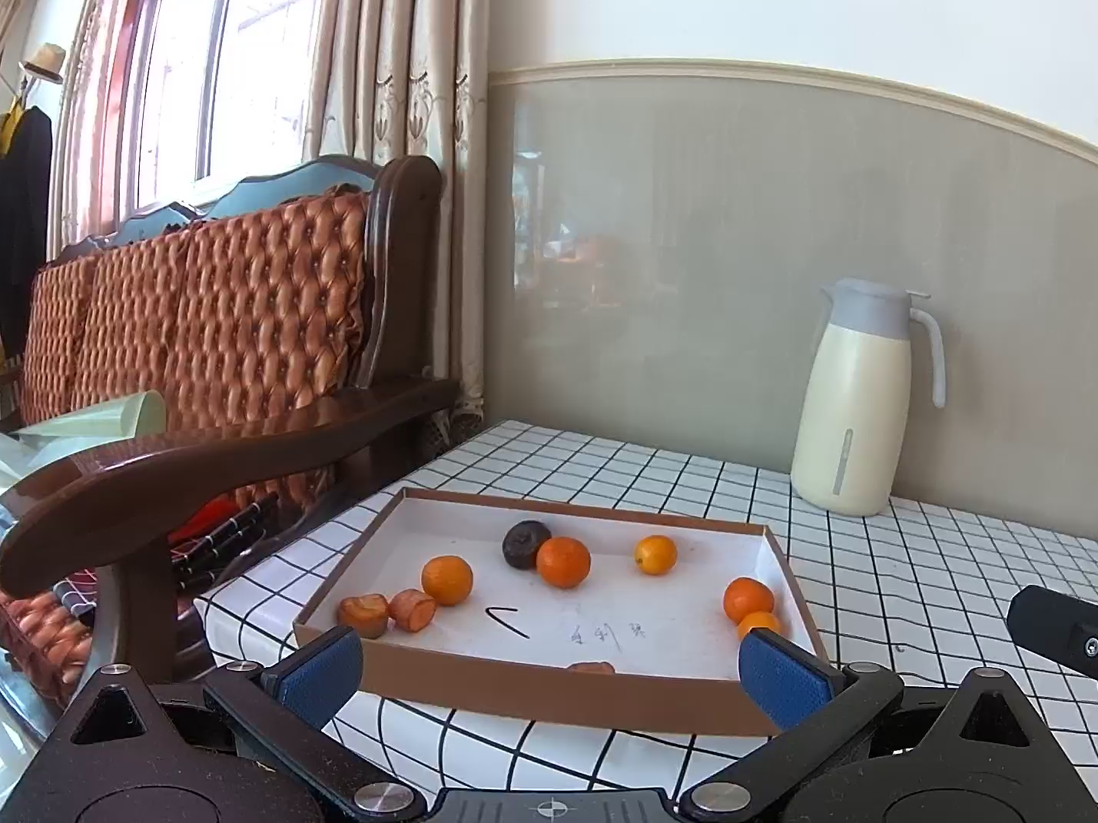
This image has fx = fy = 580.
[request] Would sliding the cream thermos jug a little rightward in the image bring it nearer to the small orange fruit at (563, 560)?
[reply] no
[request] If this photo were flipped top-to-bottom, on which side would the cream thermos jug appear, right or left?
[reply] right
